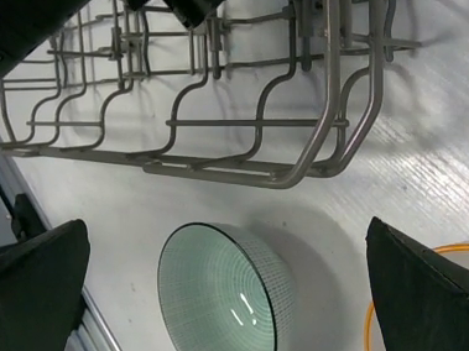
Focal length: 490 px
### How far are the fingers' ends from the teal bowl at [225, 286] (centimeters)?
21.6

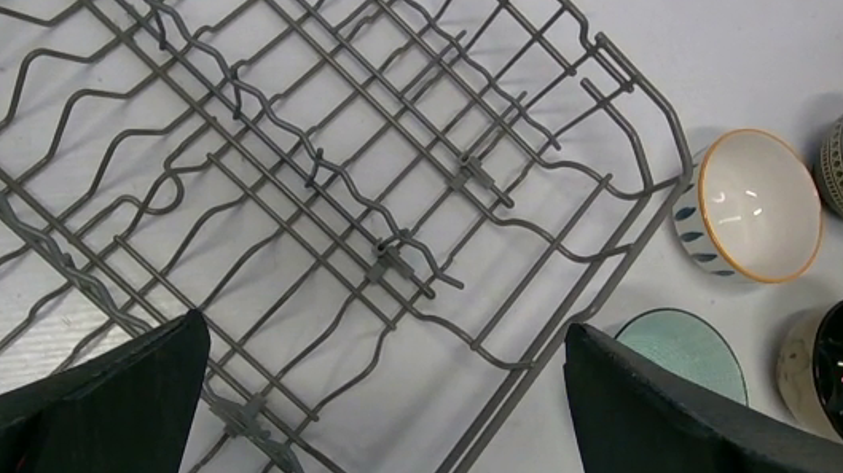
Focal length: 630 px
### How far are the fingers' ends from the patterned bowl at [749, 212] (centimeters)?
43.8

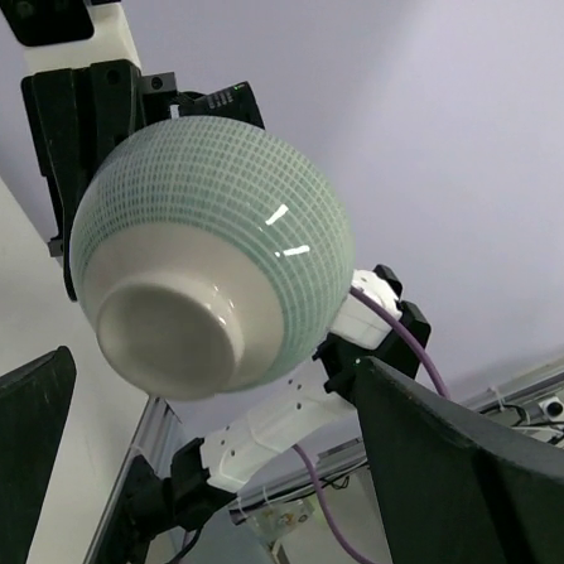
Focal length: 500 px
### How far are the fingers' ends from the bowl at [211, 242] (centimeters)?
3.7

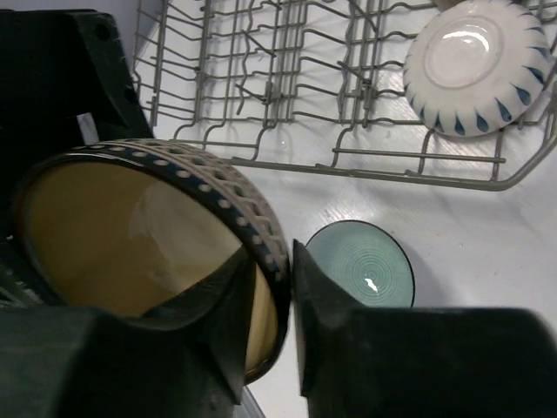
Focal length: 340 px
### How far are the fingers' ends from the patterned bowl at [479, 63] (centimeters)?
22.7

